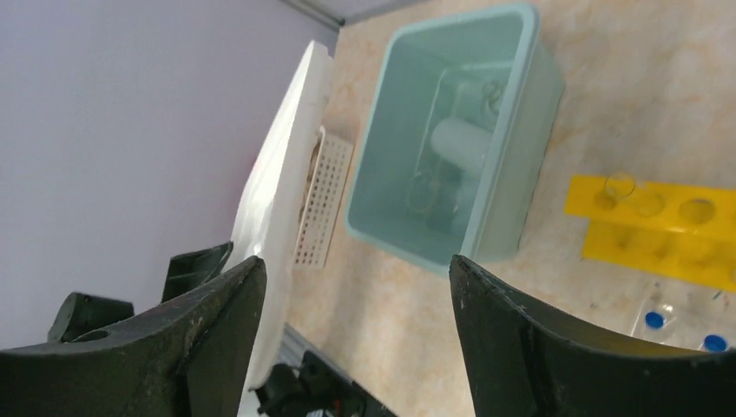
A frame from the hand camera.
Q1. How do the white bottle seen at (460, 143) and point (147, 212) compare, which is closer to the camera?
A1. The white bottle seen at (460, 143)

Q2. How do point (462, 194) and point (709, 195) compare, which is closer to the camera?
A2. Point (709, 195)

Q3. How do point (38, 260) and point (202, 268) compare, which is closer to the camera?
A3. Point (202, 268)

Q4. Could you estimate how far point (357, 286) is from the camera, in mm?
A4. Around 705 mm

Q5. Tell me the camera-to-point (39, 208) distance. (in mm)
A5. Around 643 mm

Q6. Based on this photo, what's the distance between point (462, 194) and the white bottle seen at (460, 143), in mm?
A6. Around 84 mm

